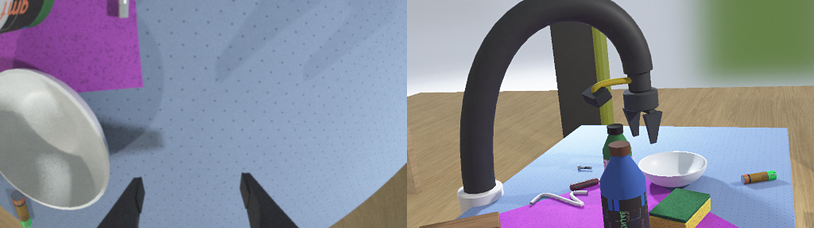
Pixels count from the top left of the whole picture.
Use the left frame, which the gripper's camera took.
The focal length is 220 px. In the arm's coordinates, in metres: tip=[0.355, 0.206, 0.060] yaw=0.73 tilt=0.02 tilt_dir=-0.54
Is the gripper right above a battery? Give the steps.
Battery: pixel (21, 209)
Going straight down, the gripper lands at: (189, 141)
Offset right in the image ~ -0.227 m
Offset up in the image ~ -0.091 m
Image right, in the arm's axes = (cos(yaw), sin(yaw)) = (cos(0.73), sin(0.73)) = (0.745, 0.667)
Image up, in the arm's axes = (-sin(yaw), cos(yaw)) = (-0.667, 0.745)
Move = offset right * image right + offset up * image up = -0.227 * (0.745, 0.667) + (-0.091) * (-0.667, 0.745) = (-0.108, -0.219) m
New position = tip + move = (0.355, 0.206) + (-0.108, -0.219) = (0.247, -0.013) m
Length of the move = sqrt((-0.108)**2 + (-0.219)**2) = 0.244 m
Lined up (within 0.02 m)? 0.244 >= 0.02, so no
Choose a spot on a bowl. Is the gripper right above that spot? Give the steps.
Bowl: pixel (44, 139)
Going straight down, the gripper lands at: (189, 141)
Offset right in the image ~ -0.141 m
Offset up in the image ~ 0.009 m
Image right, in the arm's axes = (cos(yaw), sin(yaw)) = (cos(0.73), sin(0.73)) = (0.745, 0.667)
Image up, in the arm's axes = (-sin(yaw), cos(yaw)) = (-0.667, 0.745)
Move = offset right * image right + offset up * image up = -0.141 * (0.745, 0.667) + 0.009 * (-0.667, 0.745) = (-0.111, -0.087) m
New position = tip + move = (0.355, 0.206) + (-0.111, -0.087) = (0.244, 0.119) m
Length of the move = sqrt((-0.111)**2 + (-0.087)**2) = 0.141 m
Lined up (within 0.02 m)? 0.141 >= 0.02, so no
